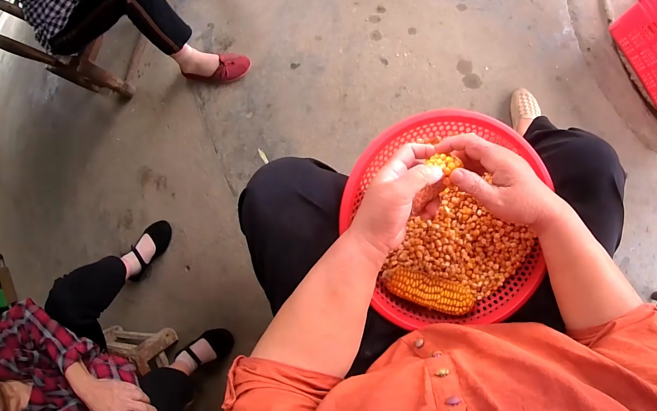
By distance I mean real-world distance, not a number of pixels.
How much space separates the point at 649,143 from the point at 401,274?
1.10 m

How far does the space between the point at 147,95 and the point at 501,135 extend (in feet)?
3.54

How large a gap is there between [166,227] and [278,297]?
0.66 meters

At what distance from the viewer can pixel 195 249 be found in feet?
3.05

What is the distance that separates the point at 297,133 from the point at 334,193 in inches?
19.24

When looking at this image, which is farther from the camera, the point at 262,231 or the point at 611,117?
the point at 611,117

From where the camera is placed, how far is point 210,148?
2.997 feet

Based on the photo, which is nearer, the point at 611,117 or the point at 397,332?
the point at 397,332

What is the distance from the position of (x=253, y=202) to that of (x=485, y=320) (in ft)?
1.15

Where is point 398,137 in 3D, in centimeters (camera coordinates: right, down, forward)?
(9.2, -9.0, 42.0)

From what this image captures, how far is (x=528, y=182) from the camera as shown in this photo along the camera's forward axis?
11.85 inches

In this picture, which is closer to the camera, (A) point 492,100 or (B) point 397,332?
(B) point 397,332

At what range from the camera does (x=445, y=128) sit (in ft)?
1.38

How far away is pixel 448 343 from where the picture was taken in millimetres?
358

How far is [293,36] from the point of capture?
0.88 metres

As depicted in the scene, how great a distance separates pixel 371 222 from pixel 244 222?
194 millimetres

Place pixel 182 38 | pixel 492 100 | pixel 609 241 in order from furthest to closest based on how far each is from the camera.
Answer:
pixel 492 100 > pixel 182 38 > pixel 609 241

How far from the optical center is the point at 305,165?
1.414 feet

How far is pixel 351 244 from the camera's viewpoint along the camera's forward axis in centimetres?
34.9

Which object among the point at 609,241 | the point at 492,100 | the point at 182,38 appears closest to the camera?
the point at 609,241

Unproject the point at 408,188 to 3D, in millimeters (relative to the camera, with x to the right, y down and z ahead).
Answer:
(82, -17, 327)

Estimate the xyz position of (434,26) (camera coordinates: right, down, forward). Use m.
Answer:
(0.297, -0.532, 0.827)

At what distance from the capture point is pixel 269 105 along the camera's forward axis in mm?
885
